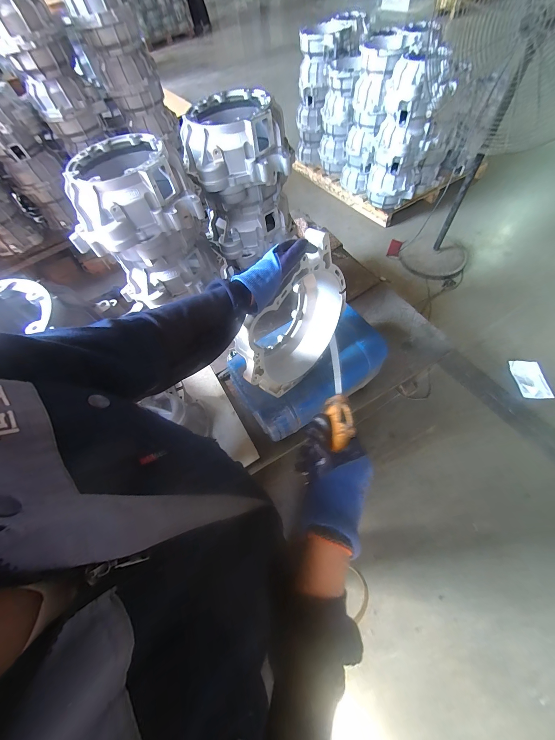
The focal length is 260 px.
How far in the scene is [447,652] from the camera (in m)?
0.95

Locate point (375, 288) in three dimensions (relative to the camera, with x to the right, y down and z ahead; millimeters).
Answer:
(440, -368, 1180)

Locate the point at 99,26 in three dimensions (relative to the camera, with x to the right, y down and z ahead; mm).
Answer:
(-905, -1746, 1337)

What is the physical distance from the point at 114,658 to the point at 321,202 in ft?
9.43

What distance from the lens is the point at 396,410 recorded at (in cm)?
137.2

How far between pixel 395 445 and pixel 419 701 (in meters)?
0.87

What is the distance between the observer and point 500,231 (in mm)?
1939

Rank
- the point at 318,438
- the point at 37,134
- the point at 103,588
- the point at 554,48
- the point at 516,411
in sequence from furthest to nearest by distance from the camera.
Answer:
the point at 37,134
the point at 516,411
the point at 554,48
the point at 318,438
the point at 103,588

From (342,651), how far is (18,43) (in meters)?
2.45

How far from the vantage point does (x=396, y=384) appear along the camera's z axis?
962 mm

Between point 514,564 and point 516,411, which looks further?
point 516,411

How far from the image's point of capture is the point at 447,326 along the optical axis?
5.274ft

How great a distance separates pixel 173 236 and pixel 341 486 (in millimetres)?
774

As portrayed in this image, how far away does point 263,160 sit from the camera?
2.378ft

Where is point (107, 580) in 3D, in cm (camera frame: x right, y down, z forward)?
(-9.3, 11.5, 14.3)

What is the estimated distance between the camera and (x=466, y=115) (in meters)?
1.61

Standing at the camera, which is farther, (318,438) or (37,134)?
(37,134)

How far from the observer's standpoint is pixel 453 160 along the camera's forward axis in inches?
75.66

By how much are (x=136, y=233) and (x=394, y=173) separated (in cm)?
178.8

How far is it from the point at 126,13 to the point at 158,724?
7.902ft

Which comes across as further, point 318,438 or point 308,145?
point 308,145

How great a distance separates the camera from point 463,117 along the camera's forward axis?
1.61m

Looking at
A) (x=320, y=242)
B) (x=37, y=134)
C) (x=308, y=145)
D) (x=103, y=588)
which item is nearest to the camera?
(x=103, y=588)
